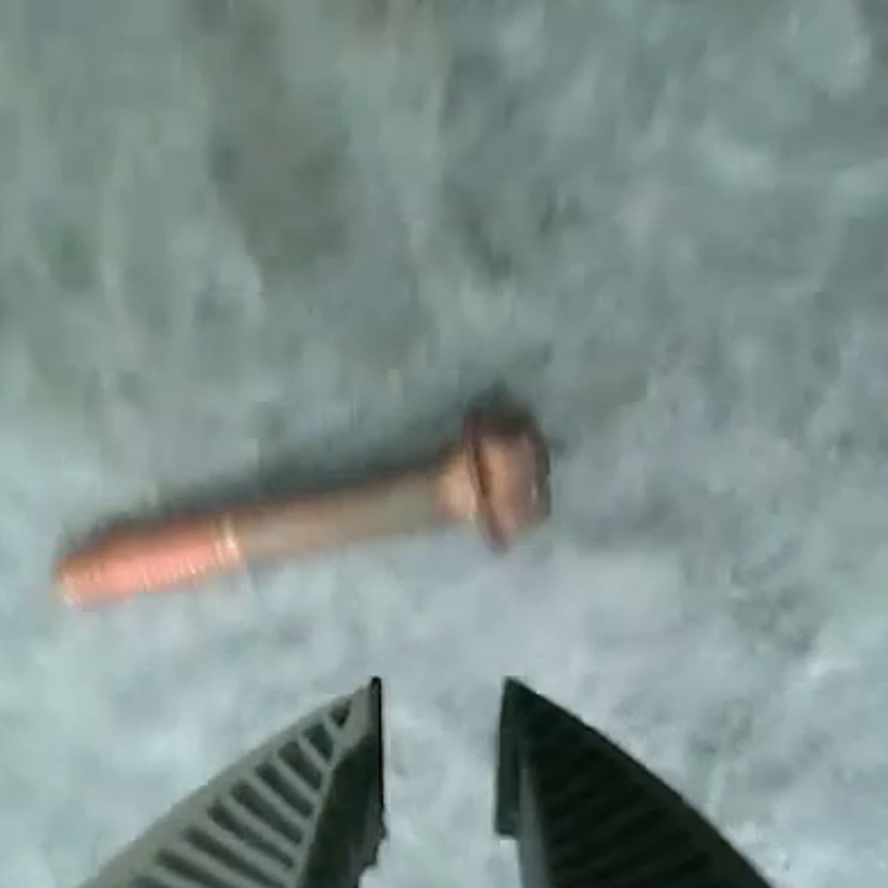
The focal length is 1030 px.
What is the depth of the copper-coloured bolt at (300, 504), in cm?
15.4
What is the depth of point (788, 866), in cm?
18.0
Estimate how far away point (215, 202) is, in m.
0.135
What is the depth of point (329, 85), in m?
0.130
